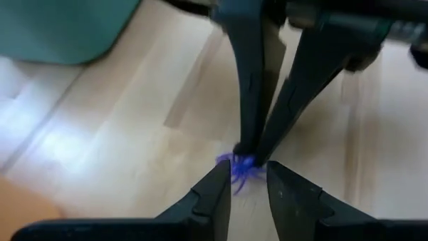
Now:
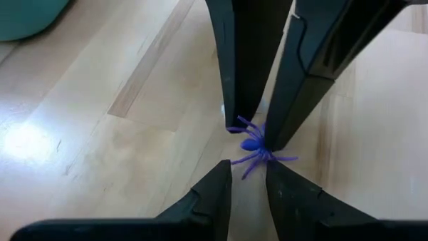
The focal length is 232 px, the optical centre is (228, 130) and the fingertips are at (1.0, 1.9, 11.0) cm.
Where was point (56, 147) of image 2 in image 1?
[124, 154]
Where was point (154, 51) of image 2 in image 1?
[196, 74]
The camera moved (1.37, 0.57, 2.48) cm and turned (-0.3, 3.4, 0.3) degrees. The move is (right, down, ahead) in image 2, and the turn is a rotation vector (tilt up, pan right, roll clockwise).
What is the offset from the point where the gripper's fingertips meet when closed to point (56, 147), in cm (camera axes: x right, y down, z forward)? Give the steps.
Match in image 1: (124, 154)
Lens distortion: small
Without the rotation = (124, 154) rotated by (0.3, -3.4, -0.3) degrees = (107, 154)
Shift in x = 107 - 56 = 51 px
Pixels from centre = 107 - 228 = -121 px
Depth = (focal length * move right - pixels from centre * move ahead) / shift = (232 * 1.37 - (-121) * 2.48) / 51 = (317.84 - (-300.08)) / 51 = 617.92 / 51 = 12.1 cm
Right of the camera = (x - centre x) * depth / focal length = (56 - 228) * 12.1 / 232 = -9.0 cm
Down from the camera = (y - centre y) * depth / focal length = (147 - 130) * 12.1 / 232 = 0.9 cm
Offset = (right, down, depth) - fingertips = (-9.0, 0.9, 12.1) - (1.0, 1.9, 11.0) = (-10.0, -1.0, 1.1) cm
Between the fingers? no
